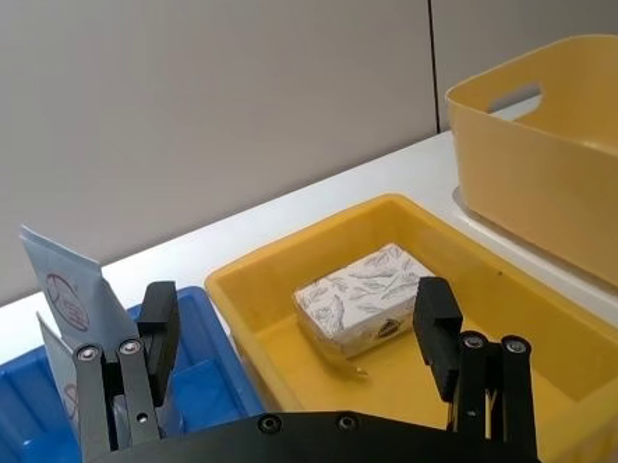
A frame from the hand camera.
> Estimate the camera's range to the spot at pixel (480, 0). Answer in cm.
65.1 cm
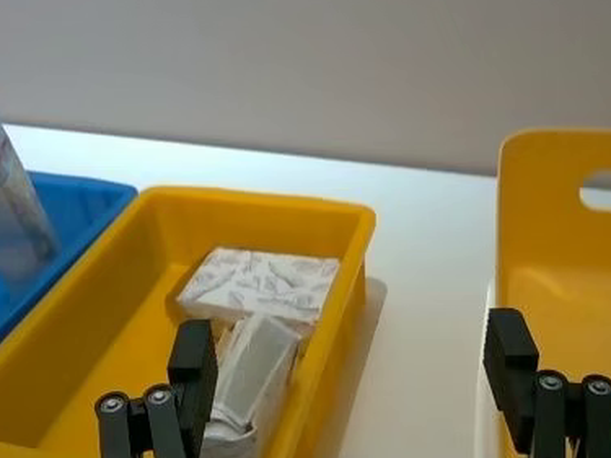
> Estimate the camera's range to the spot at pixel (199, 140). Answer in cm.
67.8 cm
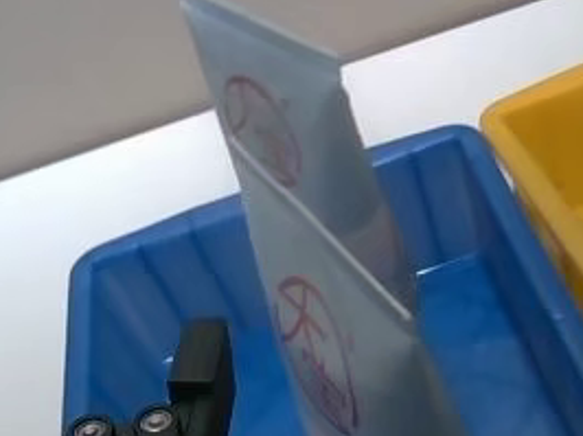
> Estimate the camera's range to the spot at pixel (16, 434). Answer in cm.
38.3 cm
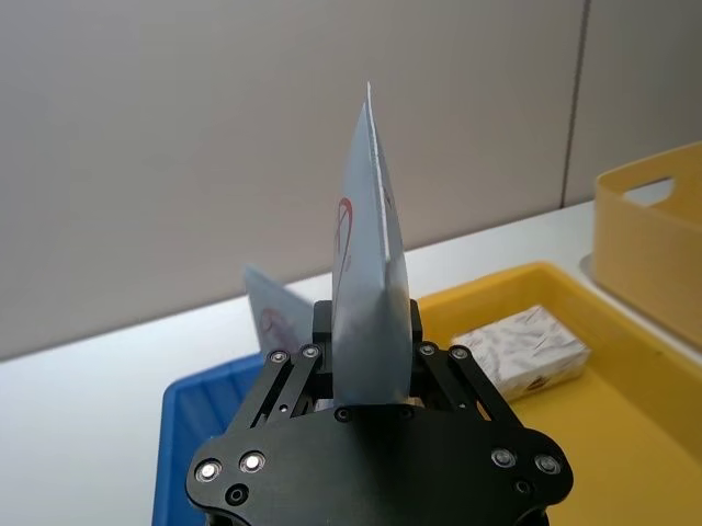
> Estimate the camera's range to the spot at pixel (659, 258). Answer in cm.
36.5 cm
